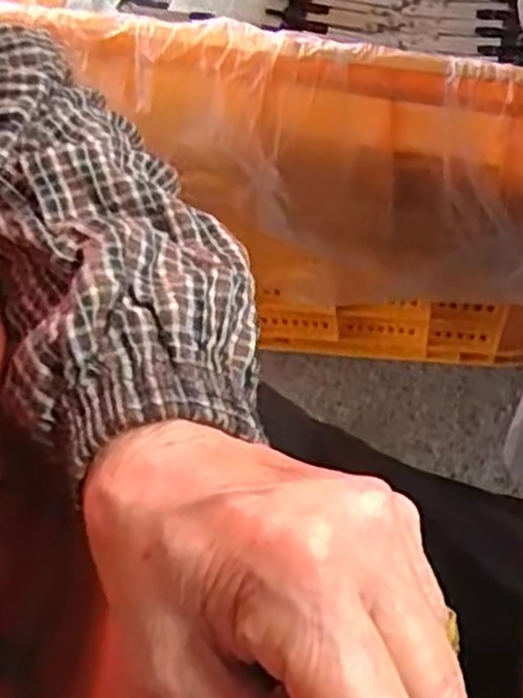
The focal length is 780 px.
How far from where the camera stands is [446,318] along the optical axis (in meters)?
0.851

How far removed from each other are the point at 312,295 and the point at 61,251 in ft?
1.477

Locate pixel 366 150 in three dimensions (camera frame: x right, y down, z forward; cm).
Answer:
(8.0, -15.1, 57.8)

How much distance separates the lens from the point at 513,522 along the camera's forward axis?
1.346 ft

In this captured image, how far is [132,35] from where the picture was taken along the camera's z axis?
0.519 meters

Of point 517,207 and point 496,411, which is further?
point 496,411

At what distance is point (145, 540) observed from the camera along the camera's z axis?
19.1 cm

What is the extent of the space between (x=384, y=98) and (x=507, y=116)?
0.084m

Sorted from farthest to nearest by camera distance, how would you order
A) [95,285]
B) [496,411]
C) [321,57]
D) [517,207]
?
[496,411] → [517,207] → [321,57] → [95,285]

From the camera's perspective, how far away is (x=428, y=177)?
584 millimetres

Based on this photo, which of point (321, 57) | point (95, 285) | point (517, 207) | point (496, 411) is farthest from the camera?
point (496, 411)

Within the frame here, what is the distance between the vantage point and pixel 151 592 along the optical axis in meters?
0.190

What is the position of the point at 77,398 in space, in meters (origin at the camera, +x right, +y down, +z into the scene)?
(-0.052, 0.013, 0.233)

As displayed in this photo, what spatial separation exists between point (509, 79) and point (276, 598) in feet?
1.312

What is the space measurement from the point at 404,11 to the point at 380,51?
28.1cm

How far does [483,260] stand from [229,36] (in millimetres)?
272

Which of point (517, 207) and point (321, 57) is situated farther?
point (517, 207)

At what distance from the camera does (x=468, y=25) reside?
0.692 m

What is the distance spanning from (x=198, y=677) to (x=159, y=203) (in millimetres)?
171

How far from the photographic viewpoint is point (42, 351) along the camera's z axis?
0.239 m

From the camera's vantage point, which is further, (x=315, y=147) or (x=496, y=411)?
(x=496, y=411)

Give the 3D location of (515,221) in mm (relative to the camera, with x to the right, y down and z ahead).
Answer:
(197, -98, 585)

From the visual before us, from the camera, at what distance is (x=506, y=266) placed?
0.618 m
